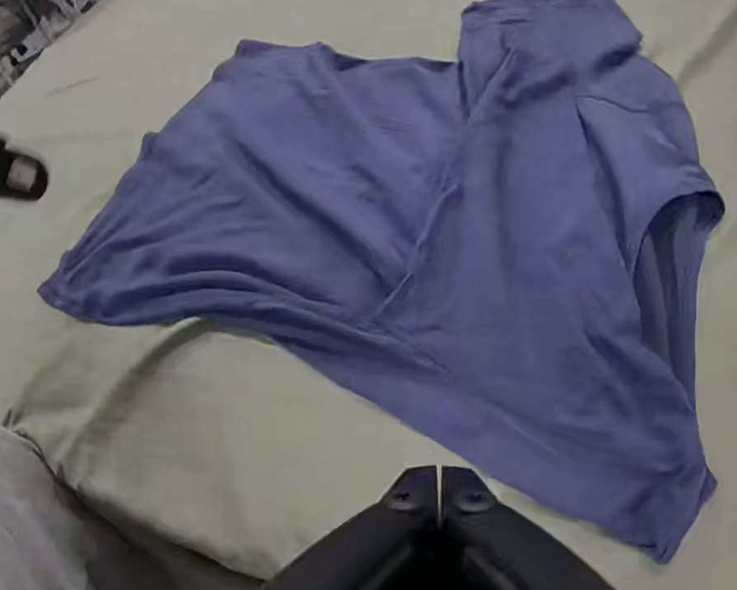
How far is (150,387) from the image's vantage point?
0.332 metres

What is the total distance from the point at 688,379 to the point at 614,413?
5.5cm

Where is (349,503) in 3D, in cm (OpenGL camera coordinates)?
(-1.4, -12.0, -25.6)

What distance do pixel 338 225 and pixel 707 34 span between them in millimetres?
485

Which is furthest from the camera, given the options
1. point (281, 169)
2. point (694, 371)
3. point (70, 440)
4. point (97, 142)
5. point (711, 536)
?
point (97, 142)

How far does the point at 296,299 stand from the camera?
1.103ft

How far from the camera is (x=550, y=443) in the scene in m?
0.240

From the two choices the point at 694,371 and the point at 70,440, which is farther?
the point at 70,440

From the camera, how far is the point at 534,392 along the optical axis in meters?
0.258

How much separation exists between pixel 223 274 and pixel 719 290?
0.368 m

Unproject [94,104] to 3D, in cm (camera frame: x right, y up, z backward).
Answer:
(-45.7, 29.7, -64.3)

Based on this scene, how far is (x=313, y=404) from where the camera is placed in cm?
29.5

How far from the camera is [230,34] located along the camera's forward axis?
2.056 ft

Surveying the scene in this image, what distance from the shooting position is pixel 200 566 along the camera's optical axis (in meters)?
0.267

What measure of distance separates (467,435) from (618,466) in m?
0.088

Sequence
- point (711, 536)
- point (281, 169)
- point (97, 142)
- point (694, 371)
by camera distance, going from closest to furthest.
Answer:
1. point (711, 536)
2. point (694, 371)
3. point (281, 169)
4. point (97, 142)

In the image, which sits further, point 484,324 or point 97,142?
point 97,142

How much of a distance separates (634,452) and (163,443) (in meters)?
0.306

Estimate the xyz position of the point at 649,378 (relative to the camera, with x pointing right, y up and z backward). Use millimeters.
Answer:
(162, -51, -236)

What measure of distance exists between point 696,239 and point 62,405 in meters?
0.518

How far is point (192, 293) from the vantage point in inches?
14.37

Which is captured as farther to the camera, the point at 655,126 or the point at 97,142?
the point at 97,142

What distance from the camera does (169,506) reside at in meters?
0.281
